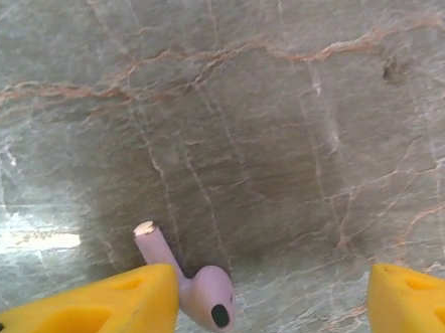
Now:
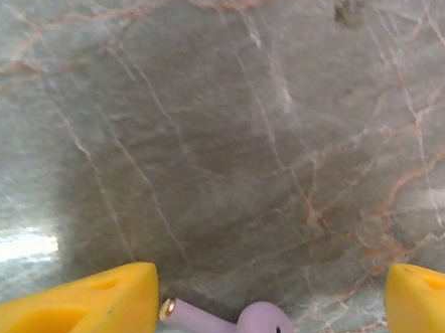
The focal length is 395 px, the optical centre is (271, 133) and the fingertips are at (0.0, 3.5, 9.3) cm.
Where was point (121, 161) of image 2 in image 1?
[189, 181]
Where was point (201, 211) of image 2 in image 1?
[251, 230]
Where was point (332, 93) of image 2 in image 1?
[373, 137]
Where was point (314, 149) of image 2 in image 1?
[352, 183]
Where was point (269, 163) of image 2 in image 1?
[313, 192]
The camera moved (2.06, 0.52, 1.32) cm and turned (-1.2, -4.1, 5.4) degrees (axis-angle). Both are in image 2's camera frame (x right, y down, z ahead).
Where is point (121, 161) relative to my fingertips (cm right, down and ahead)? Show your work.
In image 1: (189, 181)
Lens distortion: small
Corrected for the turn = (189, 181) rotated by (1.2, 4.1, -5.4) degrees = (223, 178)
Shift in x = 223 - 121 = 102 px
Pixels from centre = 223 - 271 = -48 px
Depth = (focal length * move right - pixels from centre * move ahead) / shift = (395 * 2.06 - (-48) * 1.32) / 102 = (813.7 - (-63.36)) / 102 = 877.06 / 102 = 8.6 cm
Right of the camera = (x - centre x) * depth / focal length = (121 - 271) * 8.6 / 395 = -3.3 cm
Down from the camera = (y - centre y) * depth / focal length = (161 - 133) * 8.6 / 395 = 0.6 cm
From the fingertips = (right, down, depth) - fingertips = (-3.3, 0.6, 8.6) - (0.0, 3.5, 9.3) = (-3.3, -2.9, -0.7) cm
Would closing now pinch that exact spot? no
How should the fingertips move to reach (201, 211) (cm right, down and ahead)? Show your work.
In image 1: (251, 230)
Lens distortion: small
Corrected for the turn = (251, 230) rotated by (1.2, 4.1, -5.4) degrees = (288, 221)
Shift in x = 288 - 201 = 87 px
Pixels from centre = 288 - 271 = 17 px
Depth = (focal length * move right - pixels from centre * move ahead) / shift = (395 * 2.06 - 17 * 1.32) / 87 = (813.7 - 22.44) / 87 = 791.26 / 87 = 9.1 cm
Right of the camera = (x - centre x) * depth / focal length = (201 - 271) * 9.1 / 395 = -1.6 cm
Down from the camera = (y - centre y) * depth / focal length = (211 - 133) * 9.1 / 395 = 1.8 cm
From the fingertips = (right, down, depth) - fingertips = (-1.6, 1.8, 9.1) - (0.0, 3.5, 9.3) = (-1.6, -1.7, -0.2) cm
Would closing now pinch that exact spot? maybe
